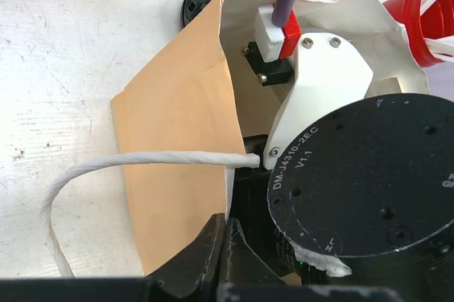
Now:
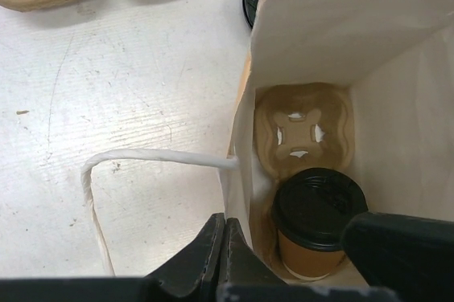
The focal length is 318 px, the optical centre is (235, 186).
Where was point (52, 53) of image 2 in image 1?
out of view
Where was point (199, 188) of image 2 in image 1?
[116, 188]
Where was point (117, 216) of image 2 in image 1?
[12, 212]
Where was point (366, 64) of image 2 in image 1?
hidden
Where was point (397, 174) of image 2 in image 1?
hidden
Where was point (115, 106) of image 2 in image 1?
[26, 85]
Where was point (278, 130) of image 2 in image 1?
moved
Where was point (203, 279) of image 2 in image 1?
on the gripper
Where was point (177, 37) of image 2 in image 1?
[109, 28]
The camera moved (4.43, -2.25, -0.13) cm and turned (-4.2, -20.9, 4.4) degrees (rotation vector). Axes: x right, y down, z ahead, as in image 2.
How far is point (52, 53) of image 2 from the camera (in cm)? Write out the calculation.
In image 1: out of view, so can't triangulate
Depth by eye ~ 33.7 cm
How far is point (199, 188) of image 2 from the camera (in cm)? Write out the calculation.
In image 1: (116, 188)
Lens distortion: small
Corrected for the turn = (116, 188) rotated by (4.2, 20.9, -4.4) degrees = (237, 169)
Parallax in x = 237 - 199 = 38 px
Pixels from centre = 237 - 235 = 2 px
Depth = (focal length * move right - pixels from centre * move ahead) / parallax = (318 * 4.43 - 2 * (-0.13)) / 38 = (1408.74 - (-0.26)) / 38 = 1409 / 38 = 37.1 cm
